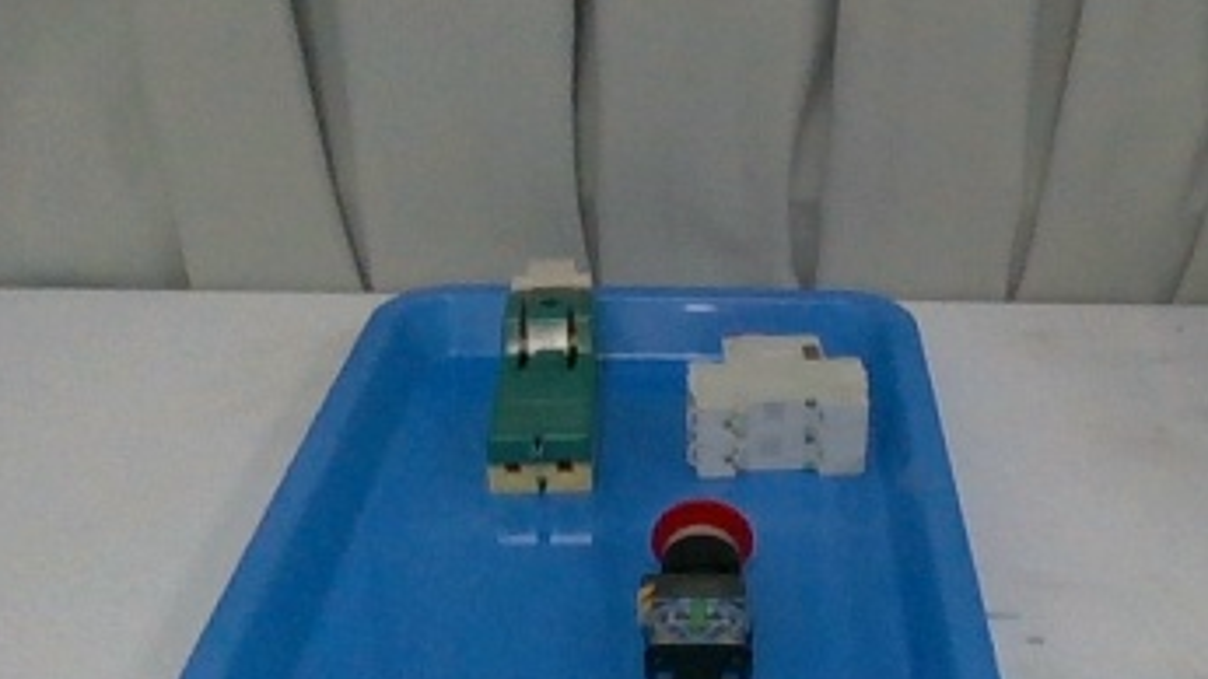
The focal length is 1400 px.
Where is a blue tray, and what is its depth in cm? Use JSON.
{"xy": [446, 617], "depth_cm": 53.0}
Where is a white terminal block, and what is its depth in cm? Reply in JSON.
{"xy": [772, 407], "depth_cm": 59.6}
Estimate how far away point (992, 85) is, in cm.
68.3
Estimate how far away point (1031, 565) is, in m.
0.566
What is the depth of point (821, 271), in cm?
75.0
